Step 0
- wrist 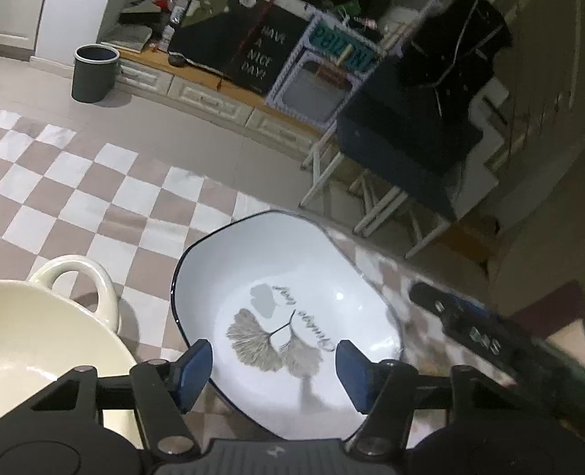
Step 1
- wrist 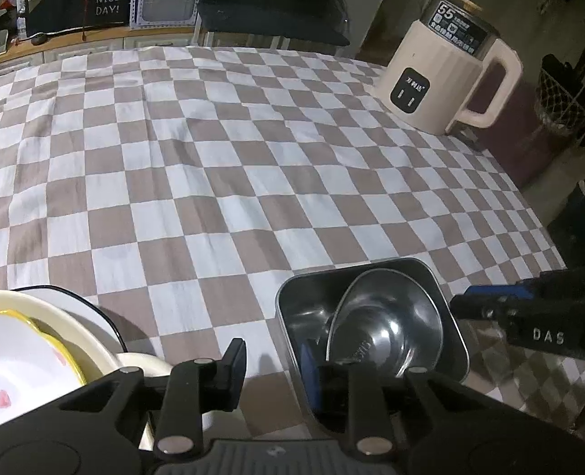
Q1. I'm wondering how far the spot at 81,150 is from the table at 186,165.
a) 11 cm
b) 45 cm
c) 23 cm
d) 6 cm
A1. a)

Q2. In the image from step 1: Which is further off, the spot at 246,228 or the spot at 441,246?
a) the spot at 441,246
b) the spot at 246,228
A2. a)

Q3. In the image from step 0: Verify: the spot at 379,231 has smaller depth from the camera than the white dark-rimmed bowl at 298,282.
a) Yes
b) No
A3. b)

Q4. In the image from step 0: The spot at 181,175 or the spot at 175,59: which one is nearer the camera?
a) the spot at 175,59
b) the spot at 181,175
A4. b)

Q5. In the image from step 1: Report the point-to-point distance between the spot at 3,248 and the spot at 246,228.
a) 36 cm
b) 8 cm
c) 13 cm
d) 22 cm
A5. d)

